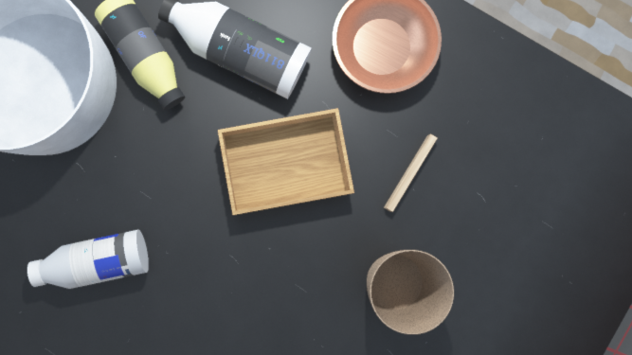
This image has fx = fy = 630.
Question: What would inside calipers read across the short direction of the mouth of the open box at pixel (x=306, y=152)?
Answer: Approximately 94 millimetres.

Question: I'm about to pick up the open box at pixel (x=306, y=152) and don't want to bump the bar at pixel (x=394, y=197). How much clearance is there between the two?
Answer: Approximately 45 millimetres.

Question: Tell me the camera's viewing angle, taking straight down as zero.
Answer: Approximately 5°.

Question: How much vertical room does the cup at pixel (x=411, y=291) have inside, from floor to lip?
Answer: Approximately 93 millimetres.

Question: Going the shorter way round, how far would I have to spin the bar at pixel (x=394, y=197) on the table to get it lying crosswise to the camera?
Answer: Approximately 59°.

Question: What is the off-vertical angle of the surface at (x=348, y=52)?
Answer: Approximately 50°.

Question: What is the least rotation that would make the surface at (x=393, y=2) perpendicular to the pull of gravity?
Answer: Approximately 52°.

